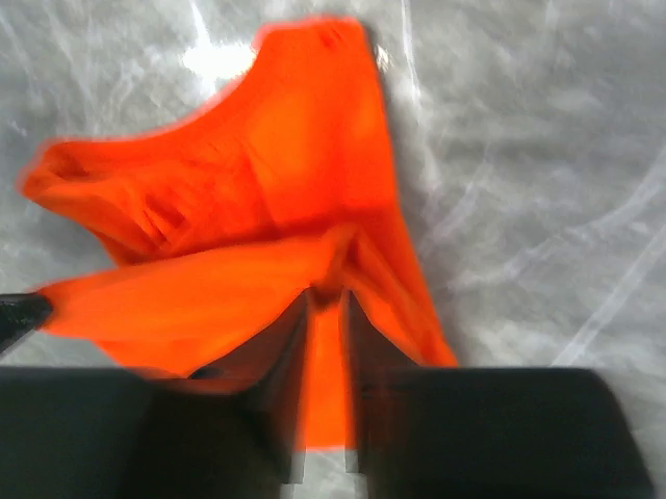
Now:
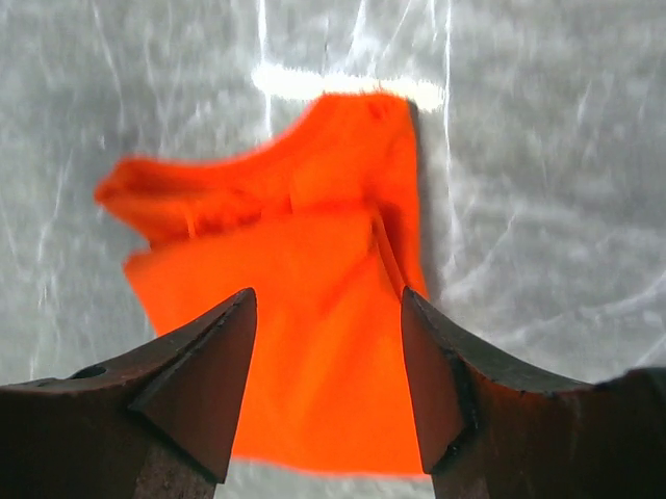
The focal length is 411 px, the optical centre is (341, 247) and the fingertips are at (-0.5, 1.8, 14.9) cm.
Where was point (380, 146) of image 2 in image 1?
[338, 78]
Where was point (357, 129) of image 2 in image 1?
[309, 63]
